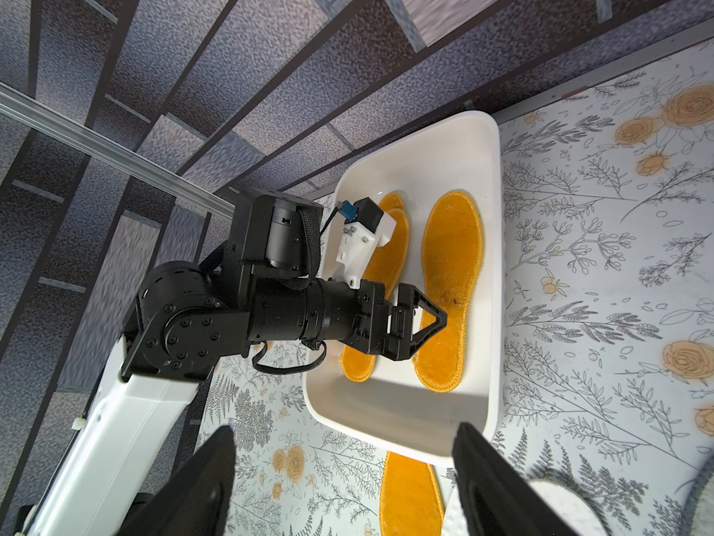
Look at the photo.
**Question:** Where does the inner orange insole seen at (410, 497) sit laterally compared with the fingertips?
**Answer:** Right 7.3cm.

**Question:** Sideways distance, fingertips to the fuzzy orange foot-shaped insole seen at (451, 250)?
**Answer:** Right 13.5cm.

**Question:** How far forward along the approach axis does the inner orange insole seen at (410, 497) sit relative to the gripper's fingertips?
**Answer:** About 12.6cm.

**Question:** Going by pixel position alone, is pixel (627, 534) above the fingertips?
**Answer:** No.

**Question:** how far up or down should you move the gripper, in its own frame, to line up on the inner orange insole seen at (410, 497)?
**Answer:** Down 26.3cm.

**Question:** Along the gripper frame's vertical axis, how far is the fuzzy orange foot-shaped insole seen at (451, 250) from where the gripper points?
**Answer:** Down 5.8cm.

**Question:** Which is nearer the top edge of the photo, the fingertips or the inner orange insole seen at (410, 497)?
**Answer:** The fingertips.

